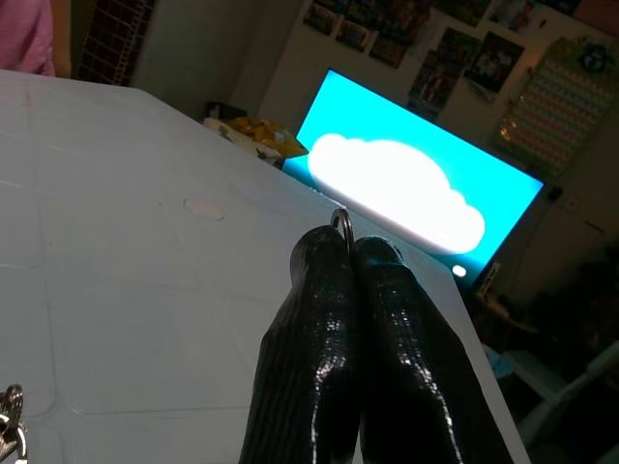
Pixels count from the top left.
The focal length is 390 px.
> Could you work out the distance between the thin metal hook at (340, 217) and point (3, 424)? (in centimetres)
around 15.9 cm
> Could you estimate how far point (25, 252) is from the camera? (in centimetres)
around 25.4 cm
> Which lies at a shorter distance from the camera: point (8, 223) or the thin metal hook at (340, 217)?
the thin metal hook at (340, 217)
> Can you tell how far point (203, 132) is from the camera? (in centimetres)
around 80.6 cm
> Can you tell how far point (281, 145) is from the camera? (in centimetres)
around 150.0 cm
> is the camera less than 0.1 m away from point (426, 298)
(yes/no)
yes
